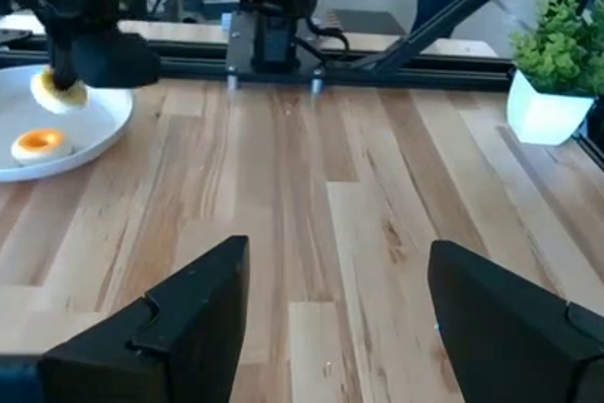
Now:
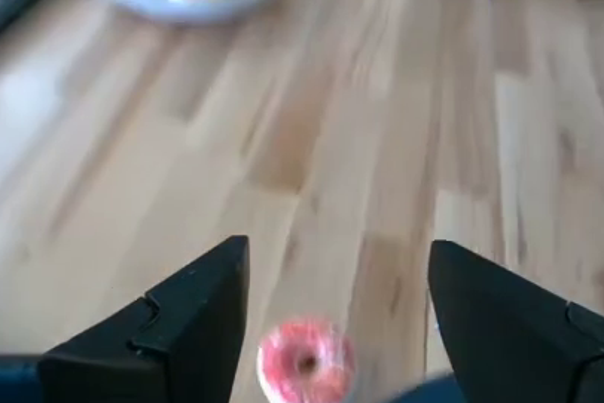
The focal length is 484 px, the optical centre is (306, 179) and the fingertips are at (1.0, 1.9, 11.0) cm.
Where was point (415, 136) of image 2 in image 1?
[263, 254]
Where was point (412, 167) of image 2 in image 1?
[263, 285]
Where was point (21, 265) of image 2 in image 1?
out of view
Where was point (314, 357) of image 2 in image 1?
out of view
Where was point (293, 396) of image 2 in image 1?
out of view
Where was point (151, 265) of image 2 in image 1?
out of view
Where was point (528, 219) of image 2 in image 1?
[370, 311]
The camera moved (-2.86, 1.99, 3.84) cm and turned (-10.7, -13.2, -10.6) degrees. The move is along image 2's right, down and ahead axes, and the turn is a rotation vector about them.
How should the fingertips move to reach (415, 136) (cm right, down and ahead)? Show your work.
Same point in image 1: (263, 254)
Lens distortion: small
Without the rotation = (263, 254) rotated by (10.7, 13.2, 10.6) degrees = (370, 164)
Shift in x = 370 - 415 = -45 px
Pixels from centre = 370 - 306 = 64 px
Depth = (focal length * move right - pixels from centre * move ahead) / shift = (484 * (-2.86) - 64 * 3.84) / (-45) = (-1384.24 - 245.76) / (-45) = -1630 / (-45) = 36.2 cm
Right of the camera = (x - centre x) * depth / focal length = (415 - 306) * 36.2 / 484 = 8.2 cm
Down from the camera = (y - centre y) * depth / focal length = (136 - 179) * 36.2 / 484 = -3.2 cm
Offset = (right, down, depth) - fingertips = (8.2, -3.2, 36.2) - (1.0, 1.9, 11.0) = (7.2, -5.1, 25.2) cm
If I closed now, would that point be between the fingertips? no
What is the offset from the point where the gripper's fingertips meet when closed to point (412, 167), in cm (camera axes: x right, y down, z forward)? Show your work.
Same point in image 1: (263, 285)
Lens distortion: small
Without the rotation = (263, 285) rotated by (10.7, 13.2, 10.6) degrees = (364, 194)
Shift in x = 364 - 412 = -48 px
Pixels from centre = 364 - 306 = 58 px
Depth = (focal length * move right - pixels from centre * move ahead) / shift = (484 * (-2.86) - 58 * 3.84) / (-48) = (-1384.24 - 222.72) / (-48) = -1606.96 / (-48) = 33.5 cm
Right of the camera = (x - centre x) * depth / focal length = (412 - 306) * 33.5 / 484 = 7.3 cm
Down from the camera = (y - centre y) * depth / focal length = (167 - 179) * 33.5 / 484 = -0.8 cm
Offset = (right, down, depth) - fingertips = (7.3, -0.8, 33.5) - (1.0, 1.9, 11.0) = (6.3, -2.7, 22.5) cm
If I closed now, would that point be between the fingertips? no
